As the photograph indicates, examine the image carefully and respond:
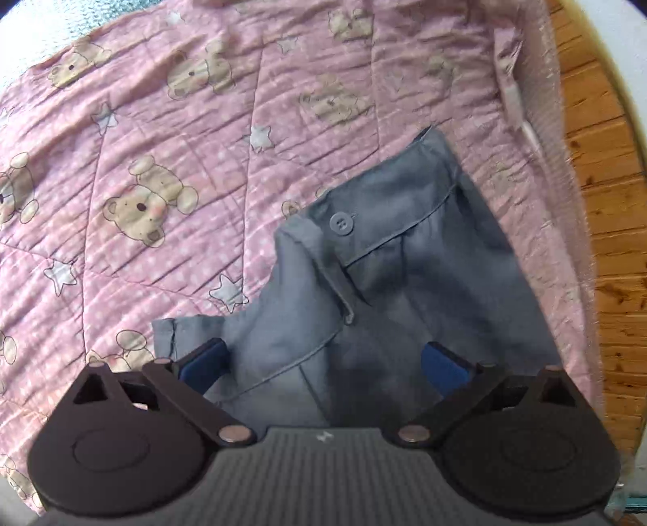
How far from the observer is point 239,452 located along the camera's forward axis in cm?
5.2

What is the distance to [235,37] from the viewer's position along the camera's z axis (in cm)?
20.2

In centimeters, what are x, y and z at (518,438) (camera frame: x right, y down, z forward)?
(4.3, 3.8, 4.9)

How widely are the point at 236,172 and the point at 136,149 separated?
0.08 metres

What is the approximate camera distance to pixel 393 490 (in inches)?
1.66

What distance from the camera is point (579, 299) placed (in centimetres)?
42.8

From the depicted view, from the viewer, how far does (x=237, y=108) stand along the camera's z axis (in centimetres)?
20.7

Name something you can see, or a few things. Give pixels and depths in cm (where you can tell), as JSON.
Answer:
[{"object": "pink quilt", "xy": [162, 121], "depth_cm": 18.1}, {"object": "button", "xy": [342, 223]}]

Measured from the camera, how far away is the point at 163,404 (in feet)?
0.23

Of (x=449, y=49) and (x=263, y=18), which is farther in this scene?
(x=449, y=49)

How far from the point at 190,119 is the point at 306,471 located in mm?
232

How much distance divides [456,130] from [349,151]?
16.9 cm

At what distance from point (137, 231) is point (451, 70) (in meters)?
0.40

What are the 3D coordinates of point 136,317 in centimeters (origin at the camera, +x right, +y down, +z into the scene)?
(-12.6, 3.2, 16.9)

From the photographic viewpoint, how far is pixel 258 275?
21.0cm

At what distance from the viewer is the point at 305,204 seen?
229 millimetres

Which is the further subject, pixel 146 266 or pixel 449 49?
pixel 449 49

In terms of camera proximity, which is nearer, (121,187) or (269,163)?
(121,187)
